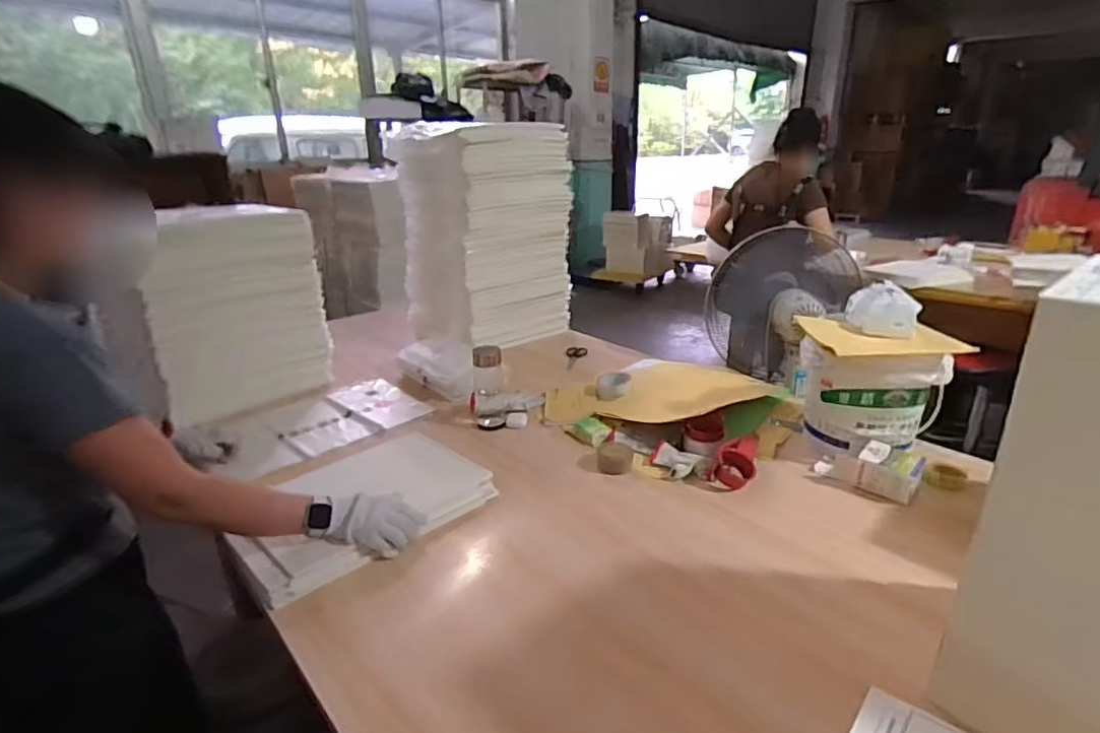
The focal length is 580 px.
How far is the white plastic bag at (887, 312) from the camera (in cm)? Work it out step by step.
Opposite edges: (844, 309), (921, 309)
Actual size ≈ 15.5 cm
Apparent size = 921 - 844 = 77 px
Depth = focal length · actual size / apparent size = 580 · 15.5 / 77 = 116.8 cm
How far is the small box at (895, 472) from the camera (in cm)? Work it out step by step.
Opposite edges: (857, 460), (922, 478)
Actual size ≈ 12.6 cm
Apparent size = √((922 - 857)² + (478 - 460)²) = 67 px
Depth = focal length · actual size / apparent size = 580 · 12.6 / 67 = 109.1 cm
